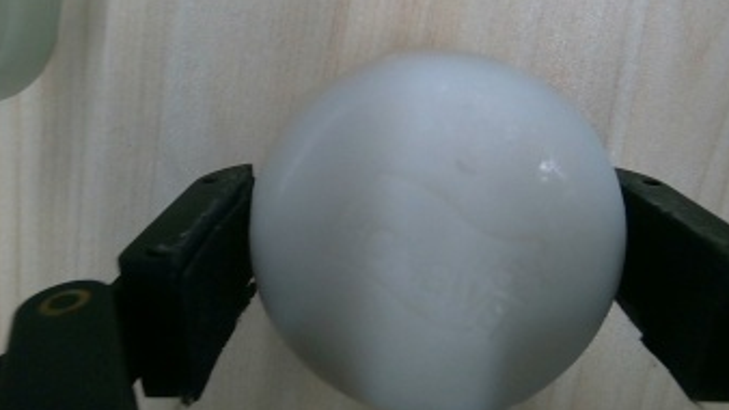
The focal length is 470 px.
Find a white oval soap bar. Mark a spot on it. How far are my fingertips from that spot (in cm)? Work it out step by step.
Where the fingertips would meet: pixel (421, 195), depth: about 11.4 cm
White oval soap bar: pixel (441, 223), depth: about 6.9 cm
Forward = object depth - fingertip depth = 6.9 - 11.4 = -4.5 cm
Right of the fingertips: about -0.1 cm
Down from the fingertips: about 0.1 cm
Straight-line distance = sqrt(forward^2 + right^2 + down^2) = sqrt((-4.5)^2 + (-0.1)^2 + 0.1^2) = 4.5 cm
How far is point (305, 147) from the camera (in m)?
0.07
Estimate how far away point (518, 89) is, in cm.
7.3
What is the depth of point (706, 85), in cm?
10.6
